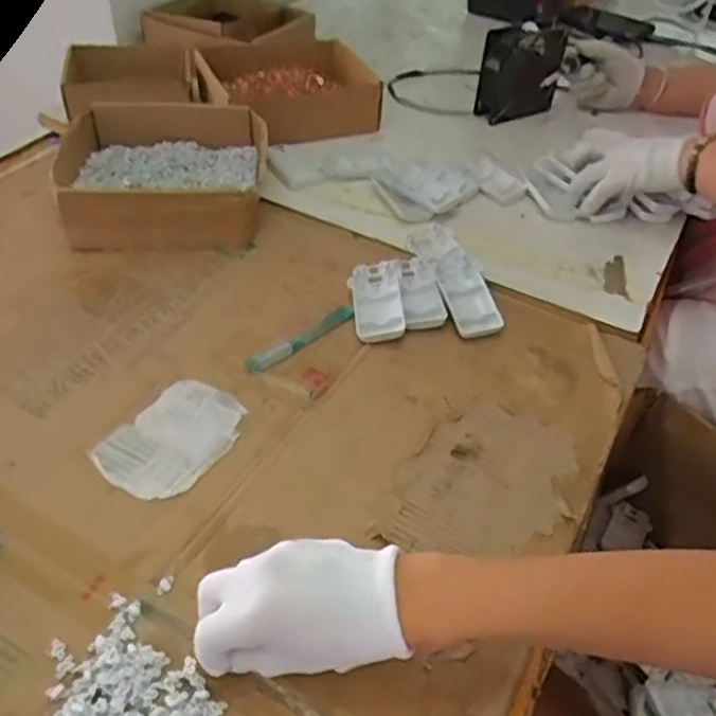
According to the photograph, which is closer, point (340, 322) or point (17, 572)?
point (17, 572)

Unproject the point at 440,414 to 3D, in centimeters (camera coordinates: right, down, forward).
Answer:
(6.9, 4.8, 59.7)

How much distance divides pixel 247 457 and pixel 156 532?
91mm

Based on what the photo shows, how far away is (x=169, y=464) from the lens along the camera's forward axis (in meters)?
0.540

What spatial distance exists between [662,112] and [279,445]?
0.754 m

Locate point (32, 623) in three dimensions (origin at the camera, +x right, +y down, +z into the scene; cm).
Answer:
(-20.3, 16.5, 44.3)

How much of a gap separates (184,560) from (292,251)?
366 mm

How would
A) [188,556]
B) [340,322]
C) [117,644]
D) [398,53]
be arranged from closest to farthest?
[117,644] < [188,556] < [340,322] < [398,53]

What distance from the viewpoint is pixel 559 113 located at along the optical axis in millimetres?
992

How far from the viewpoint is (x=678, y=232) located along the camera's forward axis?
0.796 metres

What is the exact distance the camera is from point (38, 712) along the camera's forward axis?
1.337ft

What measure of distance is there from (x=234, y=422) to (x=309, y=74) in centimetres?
56.2

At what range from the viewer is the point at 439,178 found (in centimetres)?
82.3

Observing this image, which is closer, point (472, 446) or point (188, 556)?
point (188, 556)

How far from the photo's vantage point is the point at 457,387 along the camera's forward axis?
62.0cm

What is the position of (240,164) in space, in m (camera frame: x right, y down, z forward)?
(-0.135, -0.224, 0.823)

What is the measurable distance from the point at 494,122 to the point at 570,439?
0.541 m

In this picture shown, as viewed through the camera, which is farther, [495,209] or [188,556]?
[495,209]

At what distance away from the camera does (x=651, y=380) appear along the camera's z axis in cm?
81.0

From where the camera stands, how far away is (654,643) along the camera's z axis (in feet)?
1.285

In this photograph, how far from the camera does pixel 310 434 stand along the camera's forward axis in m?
0.573

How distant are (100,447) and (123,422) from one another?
0.029 meters

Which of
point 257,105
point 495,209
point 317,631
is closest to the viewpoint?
point 317,631
